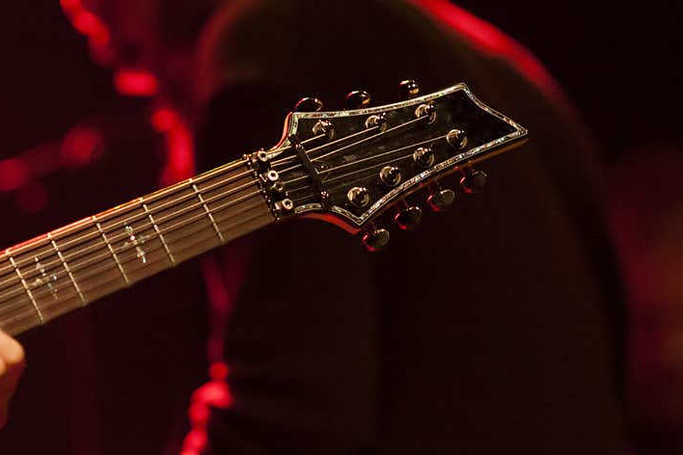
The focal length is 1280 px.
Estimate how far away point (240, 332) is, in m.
1.08
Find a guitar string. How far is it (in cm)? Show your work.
Position in the image: (363, 160)
Edges: (286, 183), (446, 135)
Apparent span = sqrt((446 - 286)**2 + (183 - 135)**2) = 167 px
Actual span ~ 11.5 cm
Distance = focal length * actual span / apparent span = 1280 * 11.5 / 167 = 88.1 cm
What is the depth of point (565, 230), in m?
1.16
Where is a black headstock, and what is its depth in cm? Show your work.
Position in the image: (381, 156)
Edges: (263, 183), (522, 127)
Apparent span = sqrt((522 - 263)**2 + (183 - 127)**2) = 265 px
Actual span ~ 18.3 cm
Distance = focal length * actual span / apparent span = 1280 * 18.3 / 265 = 88.4 cm
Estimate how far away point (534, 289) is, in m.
1.14
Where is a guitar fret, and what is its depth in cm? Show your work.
Position in the image: (25, 286)
Edges: (6, 250), (43, 322)
Apparent span = sqrt((43 - 6)**2 + (322 - 250)**2) = 81 px
Actual span ~ 5.4 cm
Distance = focal length * actual span / apparent span = 1280 * 5.4 / 81 = 85.3 cm
